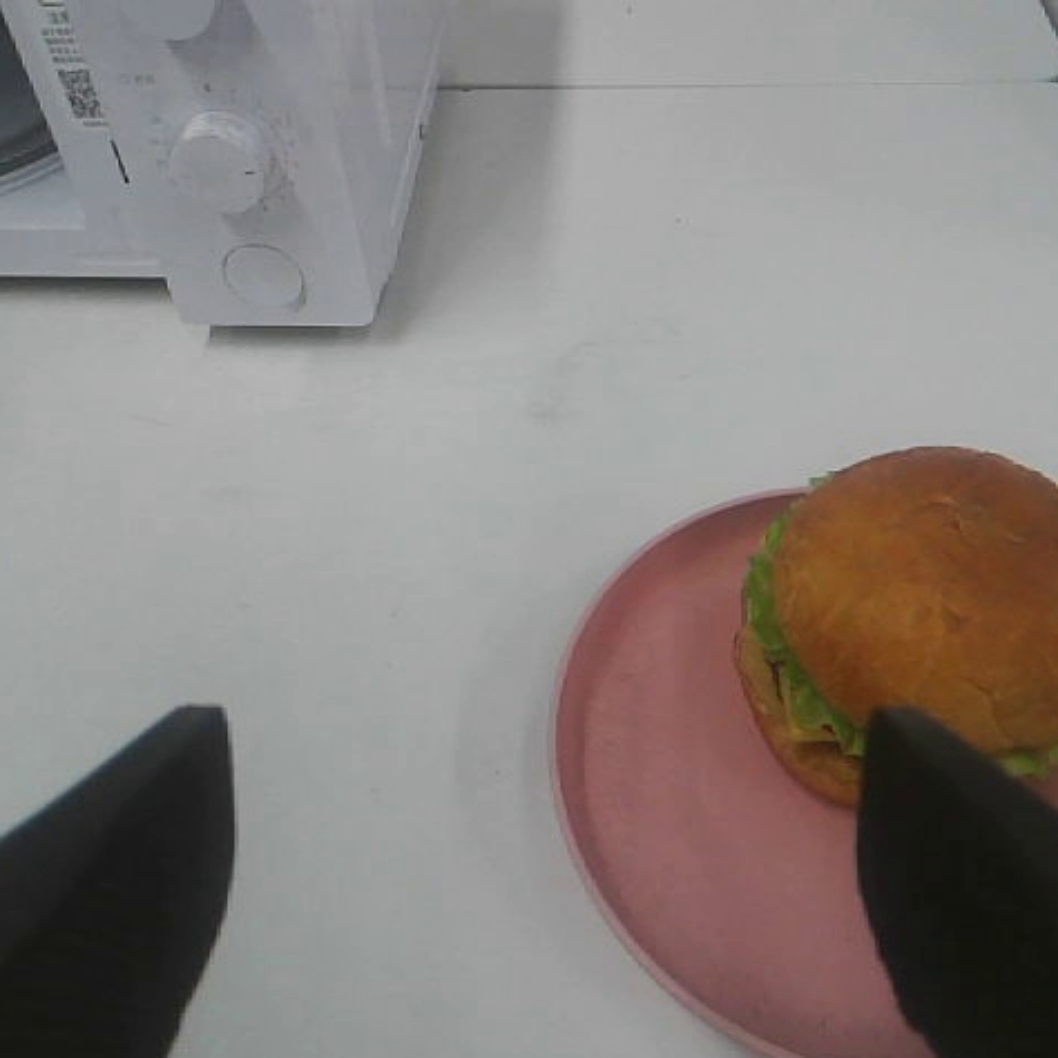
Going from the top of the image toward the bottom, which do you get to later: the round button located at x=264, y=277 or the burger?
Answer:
the burger
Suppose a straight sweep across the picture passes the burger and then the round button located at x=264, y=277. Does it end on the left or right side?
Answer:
left
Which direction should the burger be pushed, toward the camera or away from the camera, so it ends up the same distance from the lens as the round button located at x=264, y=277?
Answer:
away from the camera
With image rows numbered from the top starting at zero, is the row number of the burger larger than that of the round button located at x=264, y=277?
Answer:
yes
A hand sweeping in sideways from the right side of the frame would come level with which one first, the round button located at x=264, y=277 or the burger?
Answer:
the burger
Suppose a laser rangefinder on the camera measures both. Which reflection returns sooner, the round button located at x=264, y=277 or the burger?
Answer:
the burger
